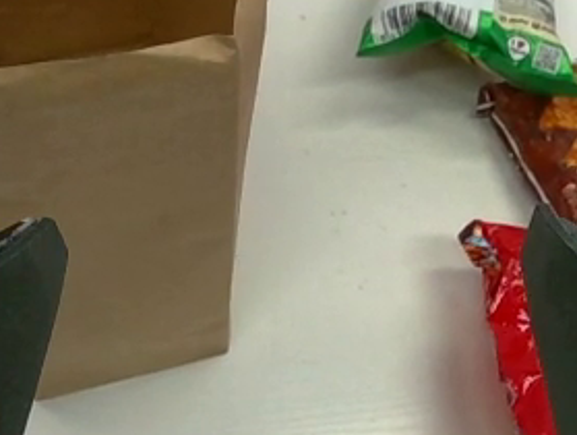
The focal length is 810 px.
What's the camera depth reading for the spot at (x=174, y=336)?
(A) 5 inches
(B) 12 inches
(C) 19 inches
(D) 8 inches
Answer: C
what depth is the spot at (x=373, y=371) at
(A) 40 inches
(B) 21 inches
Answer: B
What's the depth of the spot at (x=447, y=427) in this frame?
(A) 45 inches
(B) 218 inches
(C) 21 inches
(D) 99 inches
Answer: C
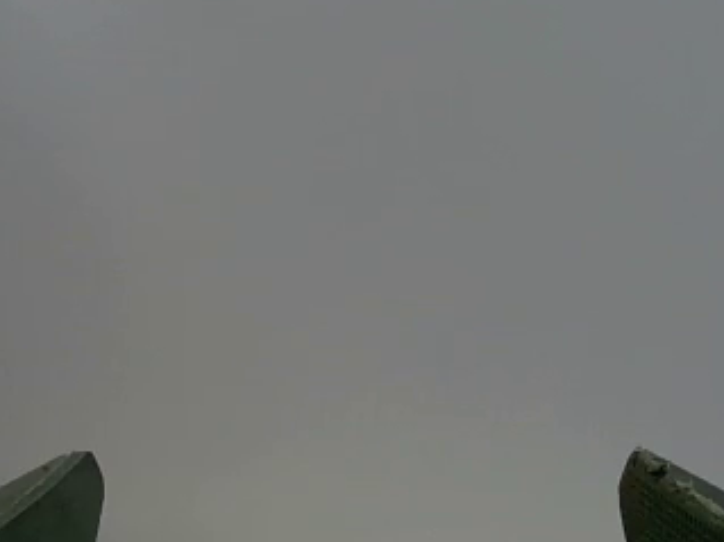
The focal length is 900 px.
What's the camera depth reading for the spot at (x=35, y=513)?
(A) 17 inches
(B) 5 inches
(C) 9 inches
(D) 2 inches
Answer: B
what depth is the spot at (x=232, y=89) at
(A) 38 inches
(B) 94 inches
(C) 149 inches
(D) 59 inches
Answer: A
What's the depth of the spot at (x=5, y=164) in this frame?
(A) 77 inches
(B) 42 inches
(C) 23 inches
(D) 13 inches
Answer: B
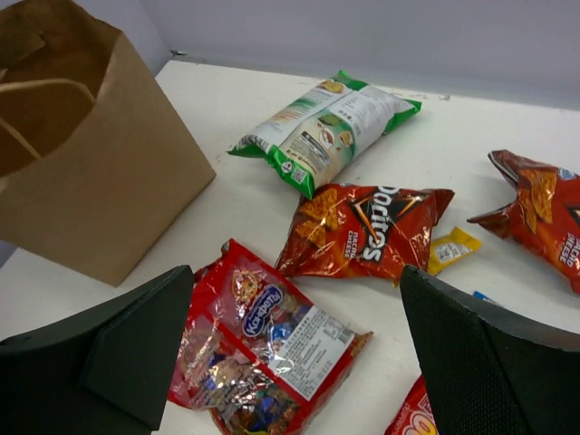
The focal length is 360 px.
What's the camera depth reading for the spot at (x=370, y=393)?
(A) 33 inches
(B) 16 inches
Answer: B
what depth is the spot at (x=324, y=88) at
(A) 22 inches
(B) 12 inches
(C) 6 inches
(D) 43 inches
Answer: A
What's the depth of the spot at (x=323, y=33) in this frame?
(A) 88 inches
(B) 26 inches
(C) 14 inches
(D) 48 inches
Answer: B
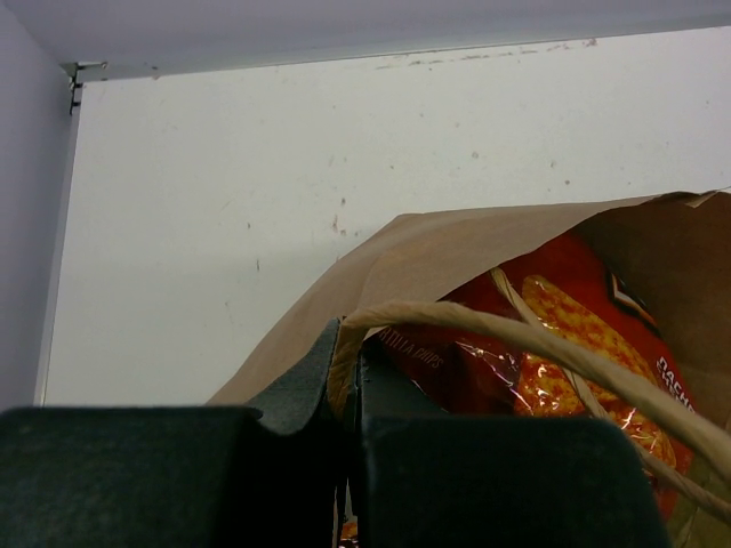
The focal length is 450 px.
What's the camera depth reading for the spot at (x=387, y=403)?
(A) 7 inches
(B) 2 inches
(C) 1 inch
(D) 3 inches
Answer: D
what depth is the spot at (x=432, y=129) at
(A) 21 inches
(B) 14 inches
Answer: A
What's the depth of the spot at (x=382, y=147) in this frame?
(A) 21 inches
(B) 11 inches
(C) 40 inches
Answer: A
